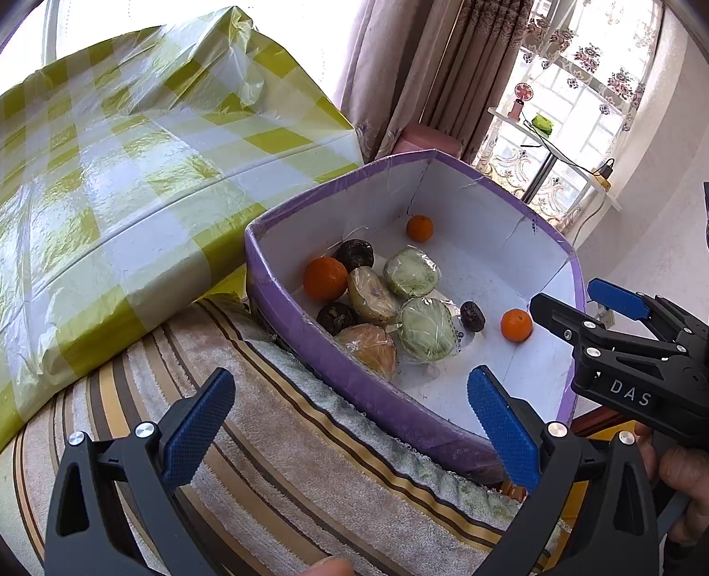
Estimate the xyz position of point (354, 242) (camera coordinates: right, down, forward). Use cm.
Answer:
(0.0, -5.0, 30.9)

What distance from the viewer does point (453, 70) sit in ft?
3.573

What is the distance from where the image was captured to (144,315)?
0.437ft

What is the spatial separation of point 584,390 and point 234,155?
309 mm

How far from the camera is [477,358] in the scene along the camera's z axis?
0.945ft

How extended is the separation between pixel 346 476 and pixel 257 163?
0.812 feet

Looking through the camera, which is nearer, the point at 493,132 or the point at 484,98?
the point at 484,98

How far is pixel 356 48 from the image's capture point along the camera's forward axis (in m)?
0.764

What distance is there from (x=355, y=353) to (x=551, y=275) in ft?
0.980

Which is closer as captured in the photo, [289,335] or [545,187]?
[289,335]

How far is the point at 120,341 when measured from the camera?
0.122m

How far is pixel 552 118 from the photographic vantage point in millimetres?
1195

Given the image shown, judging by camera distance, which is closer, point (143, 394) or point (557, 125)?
point (143, 394)

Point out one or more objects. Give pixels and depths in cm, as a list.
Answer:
- striped towel (281,451): 10.2 cm

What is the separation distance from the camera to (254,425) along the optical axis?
10.8cm

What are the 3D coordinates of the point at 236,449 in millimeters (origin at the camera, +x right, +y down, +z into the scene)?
(-48, 67, 96)

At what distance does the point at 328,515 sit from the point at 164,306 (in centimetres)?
14.5

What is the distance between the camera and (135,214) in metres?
0.162
